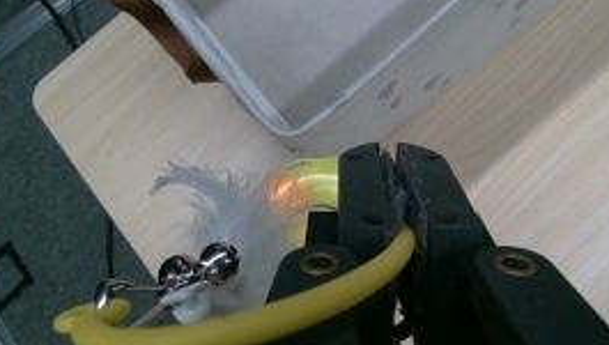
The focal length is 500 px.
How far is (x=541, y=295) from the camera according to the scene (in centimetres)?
6.4

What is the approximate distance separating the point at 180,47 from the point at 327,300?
30.6 centimetres

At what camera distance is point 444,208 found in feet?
0.286

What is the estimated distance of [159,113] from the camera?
507mm

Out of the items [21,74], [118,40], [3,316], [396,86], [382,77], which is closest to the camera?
[382,77]

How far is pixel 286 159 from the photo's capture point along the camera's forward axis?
47.7 cm

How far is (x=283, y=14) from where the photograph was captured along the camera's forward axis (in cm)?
49.0

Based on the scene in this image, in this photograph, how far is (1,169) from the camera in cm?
123.0

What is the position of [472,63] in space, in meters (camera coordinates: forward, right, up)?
(0.422, 0.146, 0.095)

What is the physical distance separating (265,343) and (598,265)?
0.440m

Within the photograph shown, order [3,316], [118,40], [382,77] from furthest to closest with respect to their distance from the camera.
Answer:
1. [3,316]
2. [118,40]
3. [382,77]

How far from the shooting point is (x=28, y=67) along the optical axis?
4.121 feet

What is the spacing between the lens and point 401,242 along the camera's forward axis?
0.083m

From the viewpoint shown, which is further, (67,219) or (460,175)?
(67,219)

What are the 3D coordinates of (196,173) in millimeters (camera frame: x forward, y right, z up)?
(490, -103, -1)

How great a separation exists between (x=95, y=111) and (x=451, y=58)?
35.7 centimetres

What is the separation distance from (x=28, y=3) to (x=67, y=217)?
0.551 metres

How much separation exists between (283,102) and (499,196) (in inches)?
8.58

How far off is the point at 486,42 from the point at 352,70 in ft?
0.422

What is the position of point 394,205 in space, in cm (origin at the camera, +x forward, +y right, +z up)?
(9.6, 1.7, -0.6)

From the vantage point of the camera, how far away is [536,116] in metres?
0.438

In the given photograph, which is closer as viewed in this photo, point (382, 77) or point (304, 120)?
point (382, 77)

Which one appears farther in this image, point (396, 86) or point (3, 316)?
point (3, 316)
